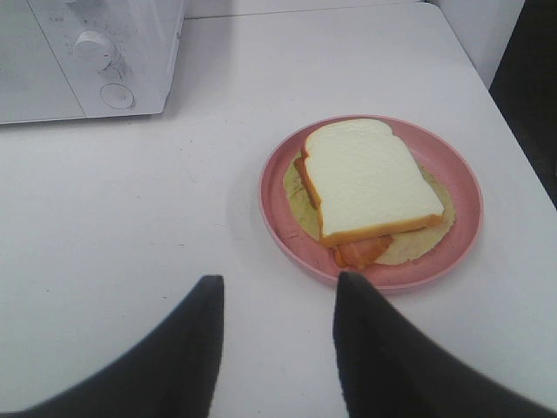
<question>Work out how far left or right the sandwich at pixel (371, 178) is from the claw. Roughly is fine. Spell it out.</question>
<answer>nine centimetres to the right</answer>
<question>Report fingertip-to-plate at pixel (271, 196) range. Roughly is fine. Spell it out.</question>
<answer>thirty-two centimetres</answer>
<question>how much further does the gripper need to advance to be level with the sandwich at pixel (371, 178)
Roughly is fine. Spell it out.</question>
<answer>twenty-seven centimetres</answer>
